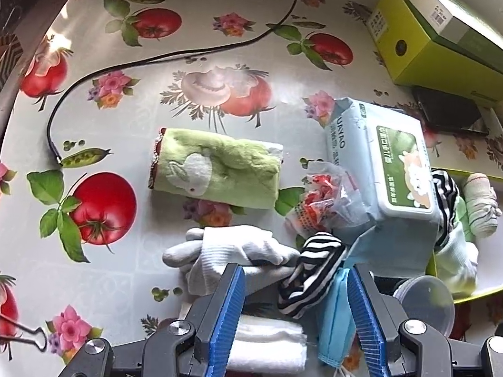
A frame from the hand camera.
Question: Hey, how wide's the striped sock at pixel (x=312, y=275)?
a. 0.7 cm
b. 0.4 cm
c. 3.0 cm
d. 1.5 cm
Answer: c. 3.0 cm

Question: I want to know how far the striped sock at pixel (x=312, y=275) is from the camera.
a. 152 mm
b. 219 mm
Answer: b. 219 mm

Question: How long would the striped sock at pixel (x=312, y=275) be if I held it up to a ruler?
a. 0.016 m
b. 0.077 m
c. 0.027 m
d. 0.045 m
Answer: b. 0.077 m

